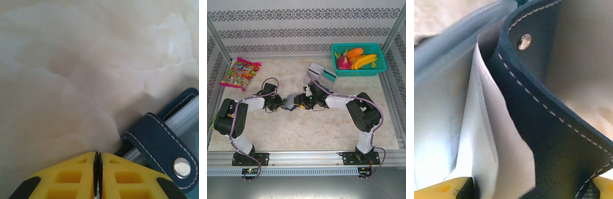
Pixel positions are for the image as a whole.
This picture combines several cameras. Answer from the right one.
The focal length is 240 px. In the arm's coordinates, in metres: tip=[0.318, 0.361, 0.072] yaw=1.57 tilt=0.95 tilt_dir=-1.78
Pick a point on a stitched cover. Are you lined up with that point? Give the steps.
Stitched cover: at (559, 150)
Where the gripper would land, going straight down: (529, 188)
Error right in the picture ≈ 0.014 m
Error up in the picture ≈ 0.023 m
Picture right, in the arm's axes = (cos(yaw), sin(yaw)) = (cos(1.57), sin(1.57)) = (0.001, 1.000)
Picture up, in the arm's axes = (-sin(yaw), cos(yaw)) = (-1.000, 0.001)
Move = error right × picture right + error up × picture up = 0.014 × (0.001, 1.000) + 0.023 × (-1.000, 0.001) = (-0.023, 0.014) m
Goal = tip + move = (0.318, 0.361) + (-0.023, 0.014) = (0.295, 0.375) m
Distance to move = √((-0.023)² + 0.014²) = 0.027 m
Lined up (within 0.02 m)? 0.027 ≥ 0.02, so no
